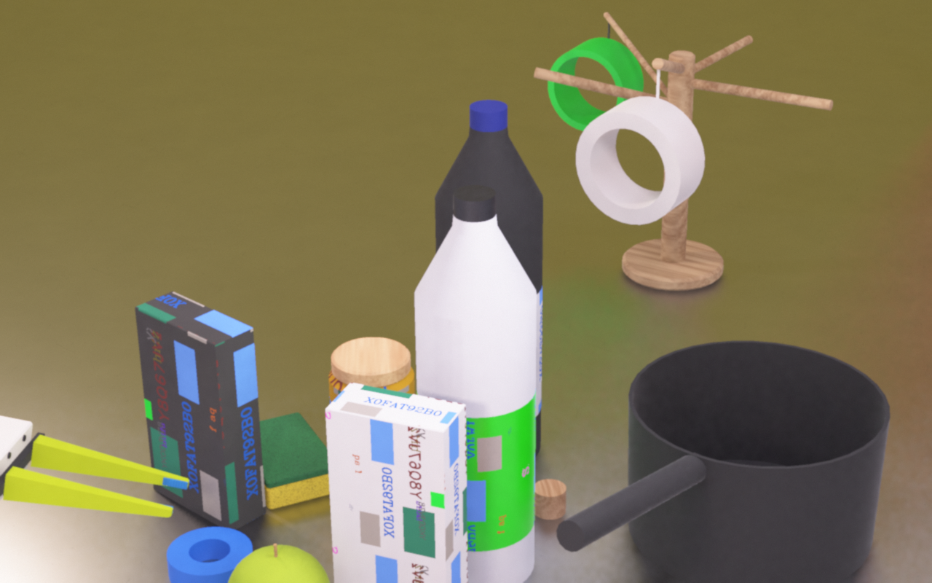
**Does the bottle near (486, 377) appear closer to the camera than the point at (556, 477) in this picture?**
yes

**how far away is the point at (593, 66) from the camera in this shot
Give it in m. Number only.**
2.44

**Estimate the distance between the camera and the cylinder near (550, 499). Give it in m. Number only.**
1.42

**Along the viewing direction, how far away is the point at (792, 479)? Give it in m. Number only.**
1.28

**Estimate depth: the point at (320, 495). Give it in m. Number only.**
1.46

